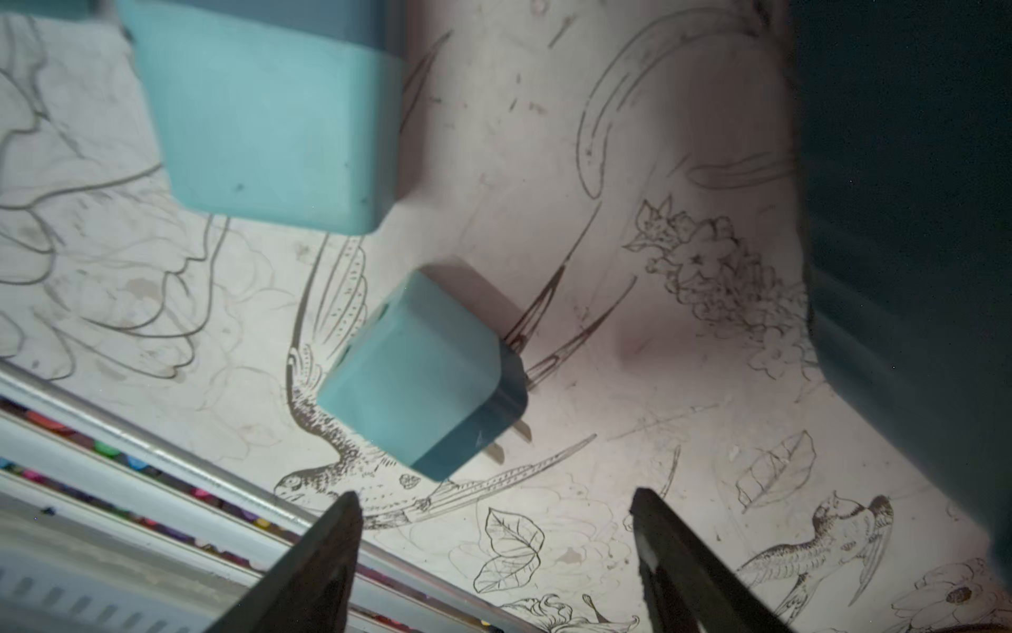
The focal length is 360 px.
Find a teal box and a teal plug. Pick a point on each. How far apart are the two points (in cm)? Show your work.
Teal box: at (272, 82), depth ≈ 5.9 cm
Teal plug: at (423, 385), depth ≈ 9.0 cm
Offset in the image plane ≈ 5.6 cm
Depth offset = 9.0 - 5.9 = 3.1 cm
Distance = √(offset in the image plane² + depth offset²) = √(5.6² + 3.1²) = 6.4 cm
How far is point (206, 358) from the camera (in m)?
0.11
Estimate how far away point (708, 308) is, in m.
0.12
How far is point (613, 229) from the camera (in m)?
0.10
